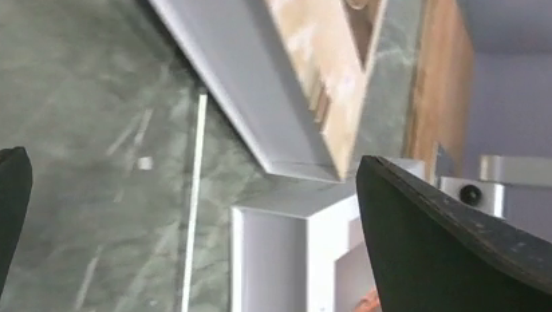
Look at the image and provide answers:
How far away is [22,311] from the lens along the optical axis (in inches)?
7.35

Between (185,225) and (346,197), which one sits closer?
(185,225)

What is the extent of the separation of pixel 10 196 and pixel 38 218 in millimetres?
59

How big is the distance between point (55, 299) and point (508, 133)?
2.502ft

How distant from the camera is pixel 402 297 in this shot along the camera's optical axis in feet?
0.393

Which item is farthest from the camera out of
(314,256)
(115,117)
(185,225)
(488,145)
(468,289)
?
(488,145)

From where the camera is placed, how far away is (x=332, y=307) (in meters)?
0.314

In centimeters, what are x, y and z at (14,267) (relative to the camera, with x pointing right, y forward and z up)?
(-8.4, 18.1, -3.6)

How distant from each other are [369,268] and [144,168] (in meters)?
0.185

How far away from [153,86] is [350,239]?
0.154 m

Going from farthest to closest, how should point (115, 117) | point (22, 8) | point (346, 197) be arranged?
point (346, 197) > point (115, 117) > point (22, 8)

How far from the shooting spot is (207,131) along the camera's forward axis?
0.272 m

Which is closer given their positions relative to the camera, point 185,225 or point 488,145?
point 185,225

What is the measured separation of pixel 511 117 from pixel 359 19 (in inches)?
24.58

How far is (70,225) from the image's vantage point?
201mm

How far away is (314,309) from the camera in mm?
291

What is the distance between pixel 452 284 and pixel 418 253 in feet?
0.049

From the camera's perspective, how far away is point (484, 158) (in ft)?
2.073

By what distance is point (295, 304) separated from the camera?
11.39 inches

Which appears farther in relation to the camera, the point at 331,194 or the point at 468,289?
the point at 331,194

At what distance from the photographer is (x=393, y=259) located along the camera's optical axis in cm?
12.5

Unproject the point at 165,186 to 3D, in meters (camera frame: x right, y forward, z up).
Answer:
(-0.048, 0.248, -0.013)

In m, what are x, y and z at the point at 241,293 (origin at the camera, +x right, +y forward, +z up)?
(-0.019, 0.305, -0.070)
